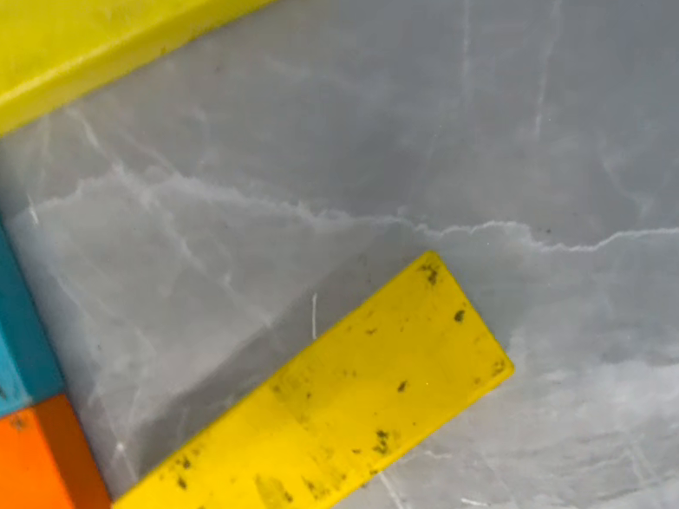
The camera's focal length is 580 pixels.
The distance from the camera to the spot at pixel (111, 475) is 145 mm.
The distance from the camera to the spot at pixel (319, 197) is 138 mm.
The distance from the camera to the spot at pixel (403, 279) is 122 mm.
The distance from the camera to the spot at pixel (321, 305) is 139 mm.
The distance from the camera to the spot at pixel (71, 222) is 145 mm.
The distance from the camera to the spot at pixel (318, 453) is 125 mm.
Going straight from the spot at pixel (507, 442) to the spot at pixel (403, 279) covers 47 mm.
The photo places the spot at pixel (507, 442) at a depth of 133 mm.
